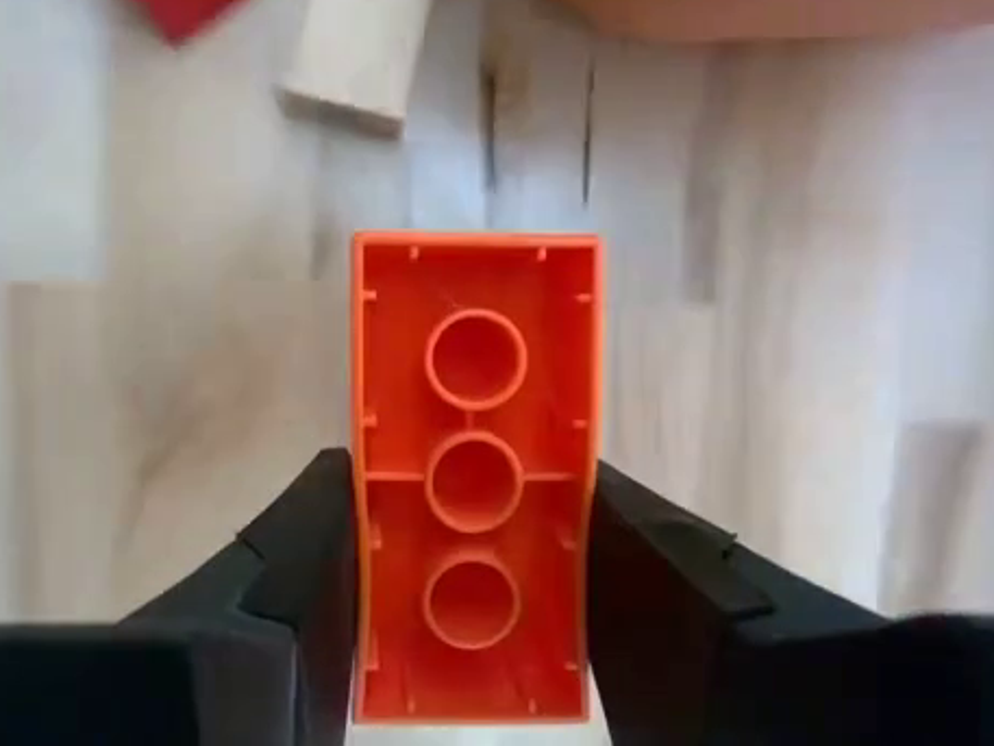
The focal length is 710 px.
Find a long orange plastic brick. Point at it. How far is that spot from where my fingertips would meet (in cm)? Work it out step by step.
Where the fingertips would meet: at (467, 485), depth ≈ 10.9 cm
Long orange plastic brick: at (473, 303), depth ≈ 9.4 cm
Forward = object depth - fingertip depth = 9.4 - 10.9 = -1.5 cm
Right of the fingertips ≈ -0.1 cm
Down from the fingertips ≈ -2.7 cm
Straight-line distance = √(forward² + right² + down²) = √((-1.5)² + (-0.1)² + (-2.7)²) = 3.1 cm
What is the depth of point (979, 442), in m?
0.162
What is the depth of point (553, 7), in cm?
14.9
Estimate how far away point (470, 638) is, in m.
0.091
